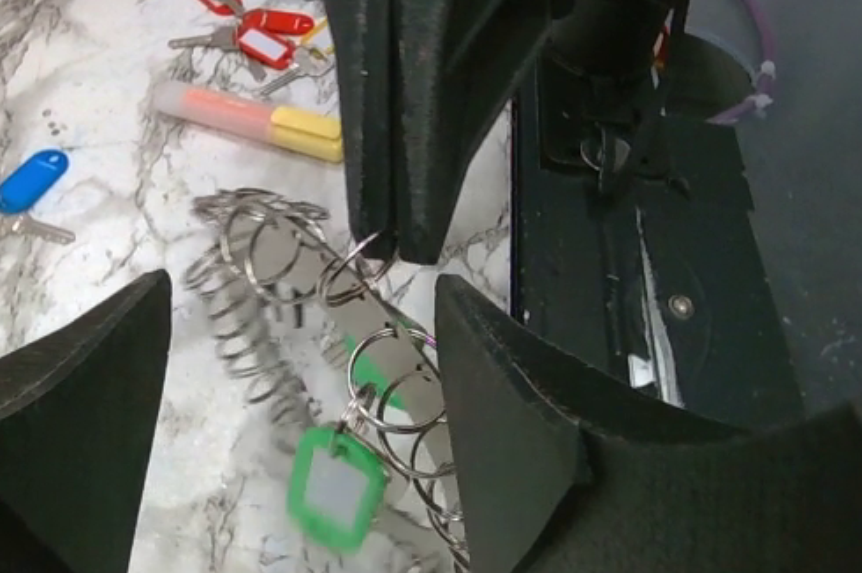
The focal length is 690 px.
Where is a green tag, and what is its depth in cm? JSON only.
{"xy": [336, 524], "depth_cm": 25.8}
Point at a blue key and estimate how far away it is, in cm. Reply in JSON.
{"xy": [39, 173], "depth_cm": 37.1}
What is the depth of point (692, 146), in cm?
39.9
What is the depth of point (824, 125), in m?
0.414
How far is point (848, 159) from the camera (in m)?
0.396
